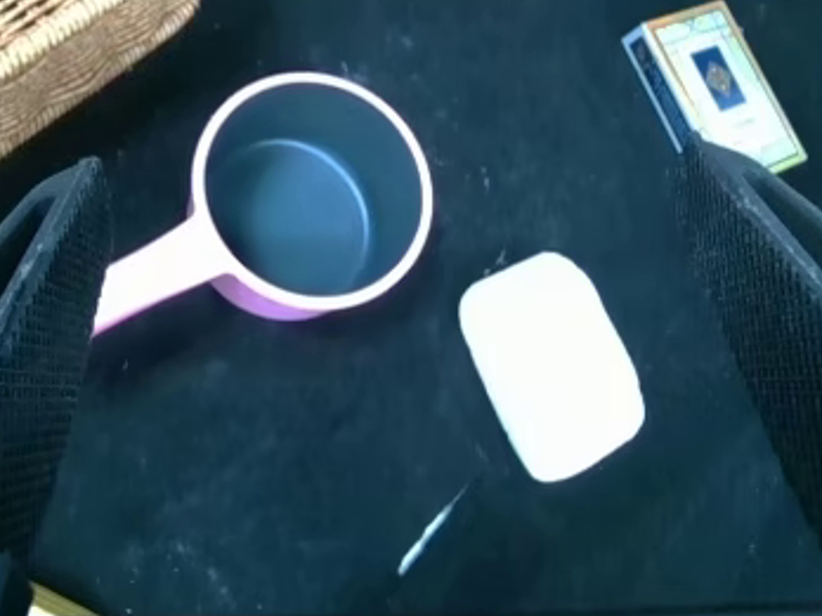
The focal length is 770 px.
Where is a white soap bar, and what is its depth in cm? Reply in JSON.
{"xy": [542, 336], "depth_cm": 31.4}
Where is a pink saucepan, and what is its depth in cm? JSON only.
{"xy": [301, 234], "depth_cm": 31.4}
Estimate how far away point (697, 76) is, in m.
0.385
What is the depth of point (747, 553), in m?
0.332
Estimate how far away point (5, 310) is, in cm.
8.1
